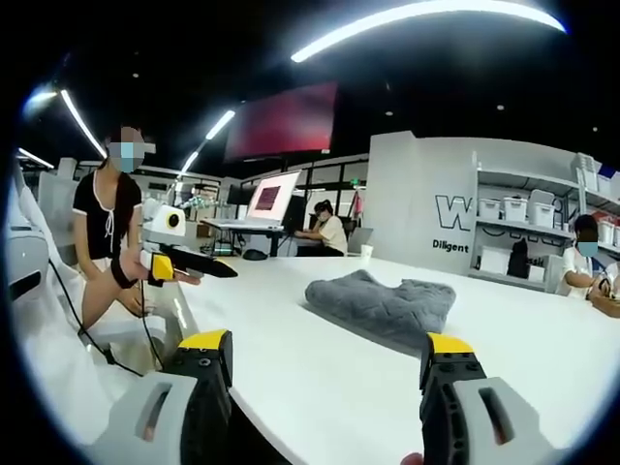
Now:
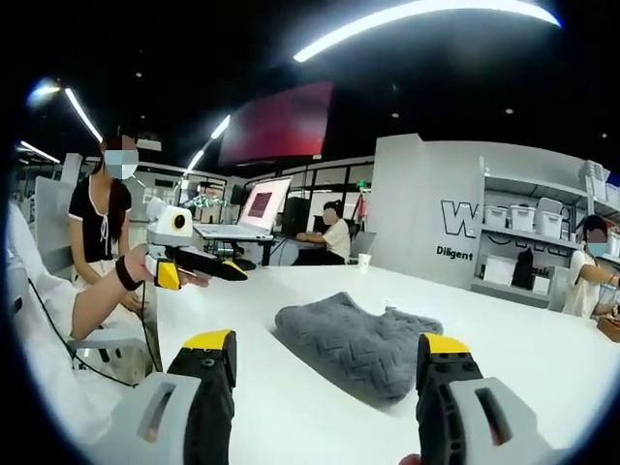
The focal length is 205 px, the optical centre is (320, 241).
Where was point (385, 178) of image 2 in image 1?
[380, 175]
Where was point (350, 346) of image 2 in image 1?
[383, 304]
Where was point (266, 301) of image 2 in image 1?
[288, 283]
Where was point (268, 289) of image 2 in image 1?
[285, 274]
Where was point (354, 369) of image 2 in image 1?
[390, 322]
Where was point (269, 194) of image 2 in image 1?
[277, 188]
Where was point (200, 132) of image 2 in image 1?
[194, 133]
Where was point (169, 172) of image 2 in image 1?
[162, 175]
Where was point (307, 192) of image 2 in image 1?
[302, 191]
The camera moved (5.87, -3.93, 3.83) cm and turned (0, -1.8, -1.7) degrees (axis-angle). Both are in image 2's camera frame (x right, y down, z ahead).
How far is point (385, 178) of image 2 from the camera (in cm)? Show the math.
Match in image 1: (380, 175)
Lens distortion: small
Corrected for the turn = (380, 175) rotated by (0, 1.8, 1.7) degrees = (389, 176)
Shift in x = 389 − 385 = 4 px, too small to triangulate
Depth by eye ≈ 284.0 cm
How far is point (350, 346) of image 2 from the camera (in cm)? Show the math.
Match in image 1: (383, 304)
Lens distortion: too large to triangulate
Depth by eye ≈ 23.6 cm
